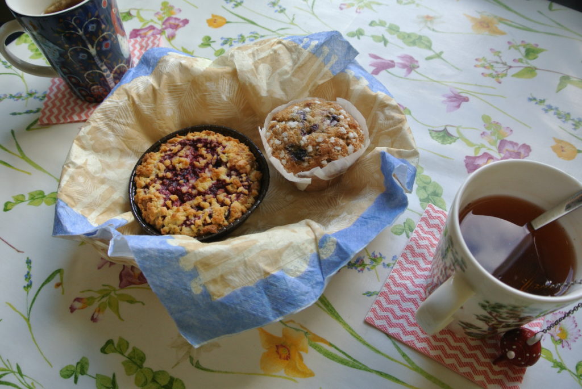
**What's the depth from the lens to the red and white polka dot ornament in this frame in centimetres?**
about 30.7 cm

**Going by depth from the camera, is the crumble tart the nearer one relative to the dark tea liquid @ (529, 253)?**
no

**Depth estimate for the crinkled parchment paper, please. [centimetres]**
about 41.1 cm

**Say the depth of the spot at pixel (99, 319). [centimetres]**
about 34.4 cm

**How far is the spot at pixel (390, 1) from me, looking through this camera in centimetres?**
about 52.6 cm

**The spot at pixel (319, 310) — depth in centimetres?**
about 34.5 cm

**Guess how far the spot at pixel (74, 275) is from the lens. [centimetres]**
about 36.1 cm

